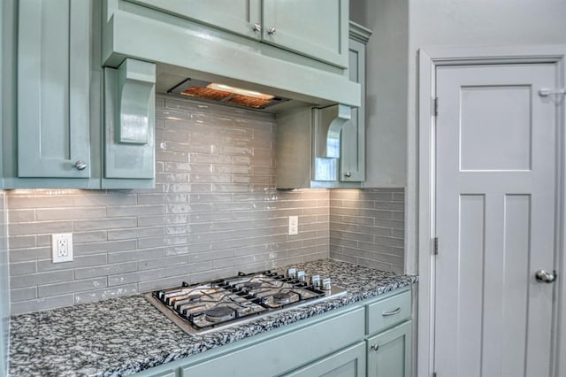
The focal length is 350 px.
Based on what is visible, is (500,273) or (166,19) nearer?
(166,19)

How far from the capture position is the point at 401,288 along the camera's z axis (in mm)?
1929

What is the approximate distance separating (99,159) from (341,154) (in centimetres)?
129

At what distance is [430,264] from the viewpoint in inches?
78.8

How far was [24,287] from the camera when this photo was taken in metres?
1.34

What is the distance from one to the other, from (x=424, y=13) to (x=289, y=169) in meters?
1.18

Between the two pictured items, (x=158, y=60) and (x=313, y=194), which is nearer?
(x=158, y=60)

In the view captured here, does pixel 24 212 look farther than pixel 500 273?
No

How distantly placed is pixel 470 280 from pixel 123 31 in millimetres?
2065

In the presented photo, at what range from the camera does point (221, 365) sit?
1188 millimetres

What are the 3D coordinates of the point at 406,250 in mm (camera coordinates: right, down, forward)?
(717, 362, 2020)

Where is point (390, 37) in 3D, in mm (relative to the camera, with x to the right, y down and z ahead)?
(651, -913, 2104)

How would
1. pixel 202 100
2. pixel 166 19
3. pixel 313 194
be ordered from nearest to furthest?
pixel 166 19 < pixel 202 100 < pixel 313 194

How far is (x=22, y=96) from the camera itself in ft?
3.61

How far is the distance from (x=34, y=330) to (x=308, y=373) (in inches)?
40.6

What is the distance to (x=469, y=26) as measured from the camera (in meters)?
1.97

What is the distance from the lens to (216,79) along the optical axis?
140cm

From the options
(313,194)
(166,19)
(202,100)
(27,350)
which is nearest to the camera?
(27,350)

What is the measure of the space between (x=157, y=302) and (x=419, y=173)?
1.52 meters

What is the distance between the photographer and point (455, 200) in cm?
196

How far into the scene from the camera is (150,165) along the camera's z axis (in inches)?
52.4

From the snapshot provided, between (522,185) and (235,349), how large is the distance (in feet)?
5.59

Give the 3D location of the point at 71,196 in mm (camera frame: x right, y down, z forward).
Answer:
(-878, 31, 1440)
